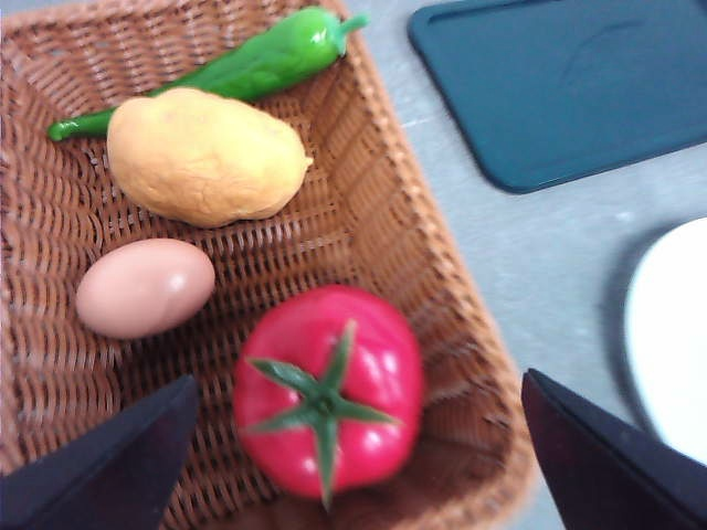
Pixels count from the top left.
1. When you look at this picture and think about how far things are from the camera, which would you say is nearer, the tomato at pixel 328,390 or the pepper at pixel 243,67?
the tomato
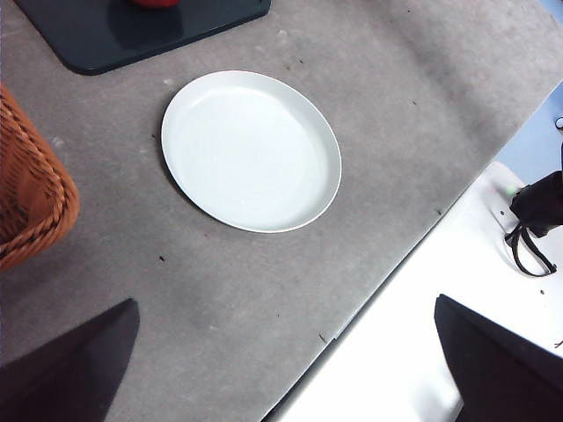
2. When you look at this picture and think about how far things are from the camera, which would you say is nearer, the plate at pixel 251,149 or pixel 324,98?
the plate at pixel 251,149
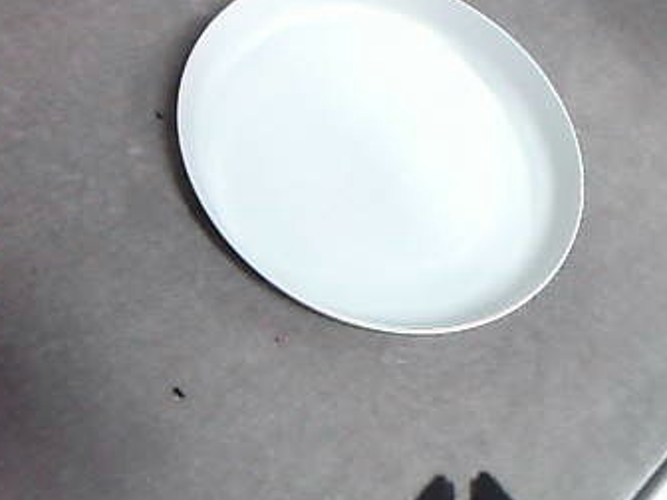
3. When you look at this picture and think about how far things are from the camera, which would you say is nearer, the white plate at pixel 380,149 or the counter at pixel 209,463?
the counter
